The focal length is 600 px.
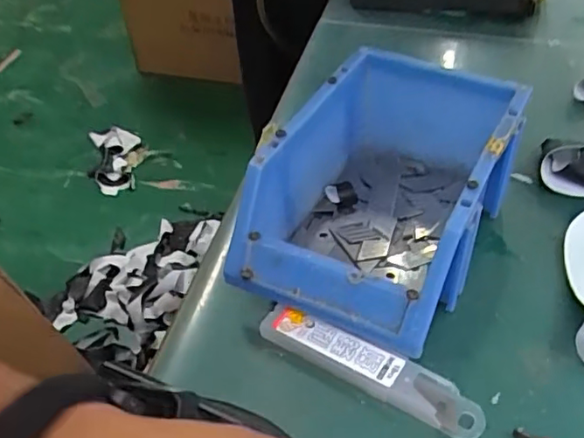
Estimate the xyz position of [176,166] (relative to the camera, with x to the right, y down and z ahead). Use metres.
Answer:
(-0.295, -0.132, 1.586)

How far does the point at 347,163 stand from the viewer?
0.426 meters

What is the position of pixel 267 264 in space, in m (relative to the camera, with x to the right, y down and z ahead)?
(-0.013, 0.025, 0.329)

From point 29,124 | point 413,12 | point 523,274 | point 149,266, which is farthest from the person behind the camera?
point 29,124

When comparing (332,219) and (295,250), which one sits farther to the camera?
(332,219)

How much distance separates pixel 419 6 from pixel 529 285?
0.362 metres

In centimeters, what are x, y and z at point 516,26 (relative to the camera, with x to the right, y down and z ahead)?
(21.8, -18.6, 58.5)

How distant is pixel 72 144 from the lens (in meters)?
1.663

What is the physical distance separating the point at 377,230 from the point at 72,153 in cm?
141.6

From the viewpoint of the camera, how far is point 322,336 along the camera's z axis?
0.322 meters

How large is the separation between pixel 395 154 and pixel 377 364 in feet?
0.595

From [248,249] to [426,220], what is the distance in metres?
0.129

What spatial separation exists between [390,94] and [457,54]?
22.0 centimetres

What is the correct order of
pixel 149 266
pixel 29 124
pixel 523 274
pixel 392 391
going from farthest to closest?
1. pixel 29 124
2. pixel 149 266
3. pixel 523 274
4. pixel 392 391

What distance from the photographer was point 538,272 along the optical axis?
353 mm

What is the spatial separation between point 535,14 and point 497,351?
39.8cm

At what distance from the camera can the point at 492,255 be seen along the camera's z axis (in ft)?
1.209

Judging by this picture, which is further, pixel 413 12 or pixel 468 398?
pixel 413 12

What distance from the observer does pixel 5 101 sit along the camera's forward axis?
1.916 meters

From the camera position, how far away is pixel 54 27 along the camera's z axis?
2.134 meters

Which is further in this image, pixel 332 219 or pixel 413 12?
pixel 413 12

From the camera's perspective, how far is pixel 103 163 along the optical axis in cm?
158.0

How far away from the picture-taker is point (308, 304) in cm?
32.1
